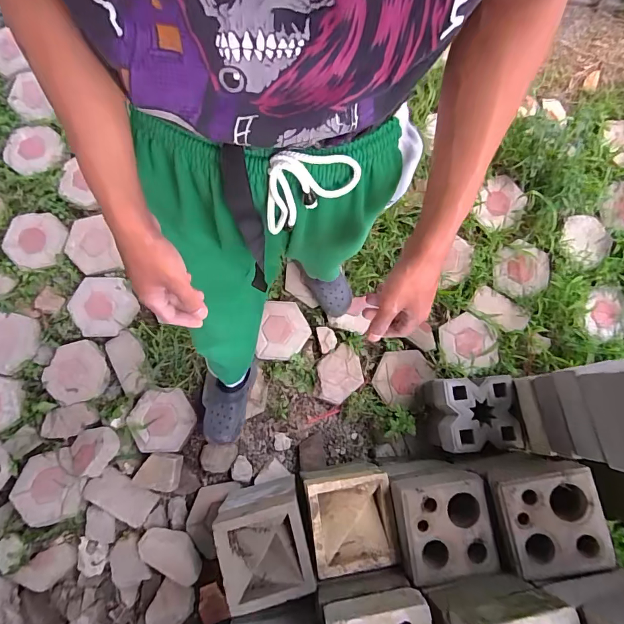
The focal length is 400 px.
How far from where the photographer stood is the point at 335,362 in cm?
132.3

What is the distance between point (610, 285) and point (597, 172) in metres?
0.381

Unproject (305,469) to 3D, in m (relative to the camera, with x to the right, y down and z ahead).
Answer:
(-0.021, 0.487, 1.236)

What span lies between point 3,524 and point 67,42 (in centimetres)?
137.9

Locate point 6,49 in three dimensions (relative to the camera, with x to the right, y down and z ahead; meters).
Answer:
(-1.114, -0.959, 1.466)

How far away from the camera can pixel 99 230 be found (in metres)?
1.396

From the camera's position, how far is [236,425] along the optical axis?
1143 millimetres

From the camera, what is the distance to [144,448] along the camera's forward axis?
1.226 m

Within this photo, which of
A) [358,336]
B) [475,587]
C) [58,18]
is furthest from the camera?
[358,336]

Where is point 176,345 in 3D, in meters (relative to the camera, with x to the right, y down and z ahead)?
(-0.440, 0.109, 1.303)

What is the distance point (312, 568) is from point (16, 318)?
3.964 ft

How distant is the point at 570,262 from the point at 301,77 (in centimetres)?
134.1

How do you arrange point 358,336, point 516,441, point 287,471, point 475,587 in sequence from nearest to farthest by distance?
point 475,587 → point 516,441 → point 287,471 → point 358,336

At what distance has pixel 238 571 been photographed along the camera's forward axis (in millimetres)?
907

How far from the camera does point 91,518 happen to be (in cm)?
119.0

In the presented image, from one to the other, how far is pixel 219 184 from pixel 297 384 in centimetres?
99.8

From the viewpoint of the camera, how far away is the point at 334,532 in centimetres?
92.9

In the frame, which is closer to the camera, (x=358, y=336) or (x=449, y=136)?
(x=449, y=136)

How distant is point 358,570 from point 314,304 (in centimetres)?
77.1

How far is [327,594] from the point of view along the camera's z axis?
84.8 centimetres

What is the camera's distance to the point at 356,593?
0.842 metres

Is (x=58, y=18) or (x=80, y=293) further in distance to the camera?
(x=80, y=293)

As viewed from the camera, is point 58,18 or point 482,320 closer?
point 58,18
